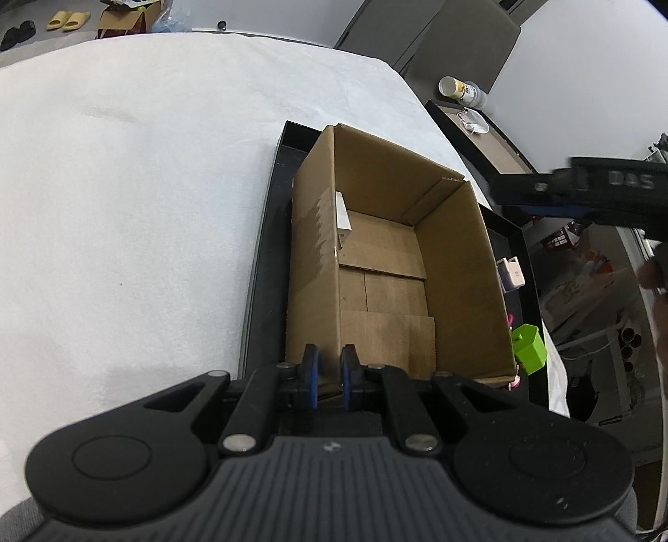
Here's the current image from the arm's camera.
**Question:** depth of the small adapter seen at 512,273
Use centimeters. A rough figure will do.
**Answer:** The small adapter seen at 512,273 sits about 37 cm away.

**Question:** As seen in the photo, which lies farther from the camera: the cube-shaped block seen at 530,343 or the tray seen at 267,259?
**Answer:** Probably the cube-shaped block.

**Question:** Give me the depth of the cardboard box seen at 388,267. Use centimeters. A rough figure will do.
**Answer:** Estimated at 29 cm.

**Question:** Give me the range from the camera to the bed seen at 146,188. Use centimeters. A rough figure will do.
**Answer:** The camera is 24 cm from the bed seen at 146,188.

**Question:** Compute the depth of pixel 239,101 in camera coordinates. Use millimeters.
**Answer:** Estimated at 338 mm.

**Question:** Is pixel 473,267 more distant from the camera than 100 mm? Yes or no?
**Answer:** Yes.

